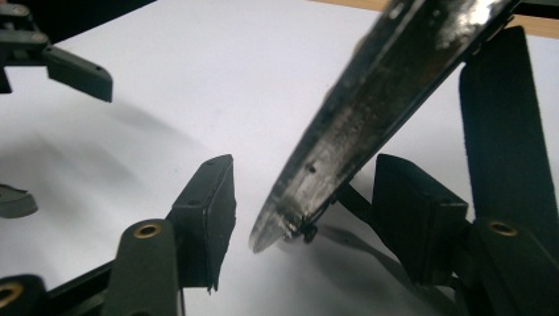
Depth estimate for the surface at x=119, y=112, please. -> Approximately 10.0 inches
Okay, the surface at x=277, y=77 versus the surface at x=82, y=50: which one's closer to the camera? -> The surface at x=277, y=77
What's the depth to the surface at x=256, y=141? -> Approximately 8.4 inches
